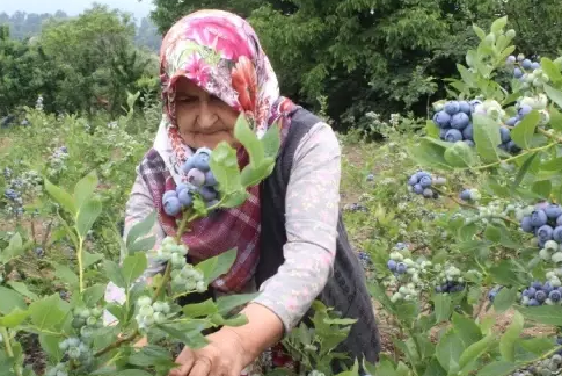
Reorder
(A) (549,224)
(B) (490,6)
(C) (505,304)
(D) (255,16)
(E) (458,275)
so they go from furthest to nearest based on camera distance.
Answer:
(D) (255,16) > (B) (490,6) > (E) (458,275) > (C) (505,304) > (A) (549,224)

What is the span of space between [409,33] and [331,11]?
2.87 meters

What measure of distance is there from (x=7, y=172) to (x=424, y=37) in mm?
12640

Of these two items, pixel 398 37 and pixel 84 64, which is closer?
pixel 398 37

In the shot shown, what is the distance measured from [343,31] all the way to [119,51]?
1003 centimetres

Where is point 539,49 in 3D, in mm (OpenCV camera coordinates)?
(4998, -2677, 13573)

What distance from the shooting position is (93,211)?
88 cm

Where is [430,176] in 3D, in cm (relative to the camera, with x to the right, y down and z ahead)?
(25, -2, 119)

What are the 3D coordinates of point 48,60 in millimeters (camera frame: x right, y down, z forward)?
(-8653, -4712, 25853)

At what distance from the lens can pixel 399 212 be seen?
12.2ft

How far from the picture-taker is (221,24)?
5.28 ft

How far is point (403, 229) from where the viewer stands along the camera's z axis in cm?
337

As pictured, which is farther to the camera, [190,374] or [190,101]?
[190,101]

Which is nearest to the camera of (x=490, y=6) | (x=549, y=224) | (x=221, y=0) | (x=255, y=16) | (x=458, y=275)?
(x=549, y=224)

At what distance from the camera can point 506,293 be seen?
1026 millimetres

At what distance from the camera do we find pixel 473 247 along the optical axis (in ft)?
3.62

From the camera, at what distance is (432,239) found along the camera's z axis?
10.4 feet

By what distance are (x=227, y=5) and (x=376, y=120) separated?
19.5 meters

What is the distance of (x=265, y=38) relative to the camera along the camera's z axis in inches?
738

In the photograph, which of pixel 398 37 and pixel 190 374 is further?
pixel 398 37

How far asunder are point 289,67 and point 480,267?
58.9 ft

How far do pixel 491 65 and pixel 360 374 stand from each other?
82cm

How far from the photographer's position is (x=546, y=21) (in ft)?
47.6
